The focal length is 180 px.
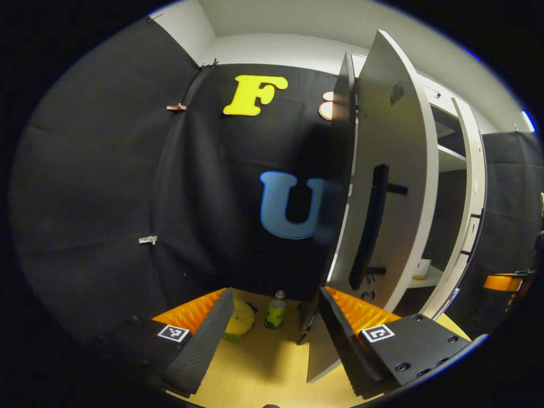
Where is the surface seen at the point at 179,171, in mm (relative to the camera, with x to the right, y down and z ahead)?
(-428, -169, 753)

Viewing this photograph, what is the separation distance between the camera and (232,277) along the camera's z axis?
2.574 feet

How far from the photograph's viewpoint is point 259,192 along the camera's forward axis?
0.76 metres

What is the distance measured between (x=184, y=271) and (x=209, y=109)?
0.92 m

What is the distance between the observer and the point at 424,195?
0.12 m

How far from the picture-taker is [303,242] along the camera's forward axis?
0.76m

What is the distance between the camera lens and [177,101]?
687 millimetres

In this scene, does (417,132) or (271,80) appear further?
(271,80)

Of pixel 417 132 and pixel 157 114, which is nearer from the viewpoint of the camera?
pixel 417 132

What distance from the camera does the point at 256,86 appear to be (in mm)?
745

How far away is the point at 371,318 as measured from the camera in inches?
3.14

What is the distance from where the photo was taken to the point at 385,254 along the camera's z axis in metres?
0.18

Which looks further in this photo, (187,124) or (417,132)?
(187,124)

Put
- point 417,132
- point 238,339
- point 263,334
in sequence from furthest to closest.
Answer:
point 263,334 > point 238,339 > point 417,132

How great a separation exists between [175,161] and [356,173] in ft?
2.49

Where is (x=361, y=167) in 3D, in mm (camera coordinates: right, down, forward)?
(183, -86, 334)

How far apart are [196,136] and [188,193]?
30.2 centimetres

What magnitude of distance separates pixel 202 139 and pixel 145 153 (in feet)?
0.90

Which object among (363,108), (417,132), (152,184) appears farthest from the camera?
(152,184)

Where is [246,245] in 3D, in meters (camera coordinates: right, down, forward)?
(-0.111, 0.205, 0.772)

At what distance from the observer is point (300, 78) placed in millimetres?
733

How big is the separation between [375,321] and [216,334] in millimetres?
102

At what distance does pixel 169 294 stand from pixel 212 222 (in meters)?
0.54
